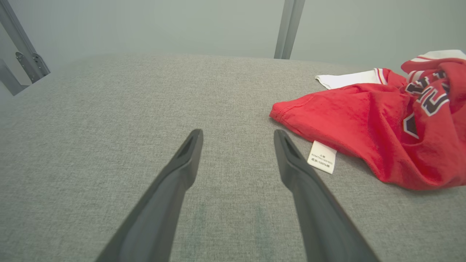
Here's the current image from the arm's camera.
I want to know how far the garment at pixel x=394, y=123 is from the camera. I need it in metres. roughly 0.186 m
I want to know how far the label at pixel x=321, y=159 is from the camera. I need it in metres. roughly 0.183 m
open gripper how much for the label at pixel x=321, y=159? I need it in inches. roughly 1.0 in
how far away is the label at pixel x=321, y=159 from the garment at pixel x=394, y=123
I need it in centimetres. roughly 9.1 cm
